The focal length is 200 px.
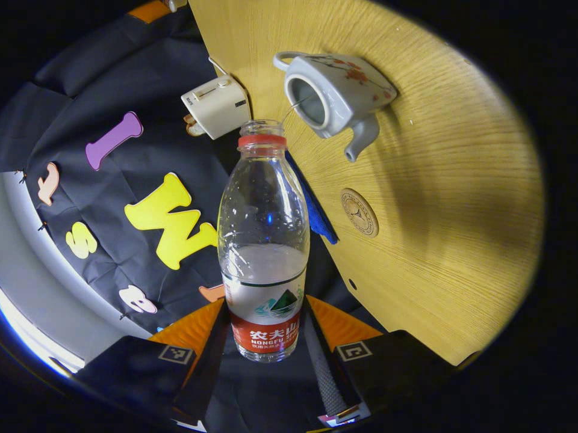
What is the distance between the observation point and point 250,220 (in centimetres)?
9.5

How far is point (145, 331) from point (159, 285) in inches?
22.74

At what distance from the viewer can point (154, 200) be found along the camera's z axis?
56.2 centimetres

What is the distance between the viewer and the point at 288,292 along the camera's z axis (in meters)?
0.102

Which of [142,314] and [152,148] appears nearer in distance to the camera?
[152,148]

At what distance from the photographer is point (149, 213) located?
0.568 m

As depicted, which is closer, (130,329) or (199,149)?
(199,149)

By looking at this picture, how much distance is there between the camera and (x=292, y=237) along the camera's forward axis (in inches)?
3.96

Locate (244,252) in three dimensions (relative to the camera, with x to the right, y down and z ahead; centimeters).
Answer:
(-2.3, 2.1, 9.5)

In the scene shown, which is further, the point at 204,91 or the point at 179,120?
the point at 179,120

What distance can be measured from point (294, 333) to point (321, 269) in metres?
0.633

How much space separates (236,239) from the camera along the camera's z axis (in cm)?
9.6

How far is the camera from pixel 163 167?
54.5 cm

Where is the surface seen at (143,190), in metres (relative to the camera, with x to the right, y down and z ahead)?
(-0.525, -0.114, 0.550)

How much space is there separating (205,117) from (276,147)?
1.254 feet

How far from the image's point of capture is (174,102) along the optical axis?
1.704 ft

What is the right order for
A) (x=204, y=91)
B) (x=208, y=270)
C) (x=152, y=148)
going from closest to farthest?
(x=204, y=91), (x=152, y=148), (x=208, y=270)

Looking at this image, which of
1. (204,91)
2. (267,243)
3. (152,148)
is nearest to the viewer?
(267,243)

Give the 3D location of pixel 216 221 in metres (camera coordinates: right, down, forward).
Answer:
(-0.243, 0.019, 0.614)

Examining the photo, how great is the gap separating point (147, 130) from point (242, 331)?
794mm

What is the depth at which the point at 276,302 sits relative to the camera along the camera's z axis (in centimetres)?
9.9

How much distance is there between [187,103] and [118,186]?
513 millimetres

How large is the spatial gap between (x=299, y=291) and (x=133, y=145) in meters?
0.805
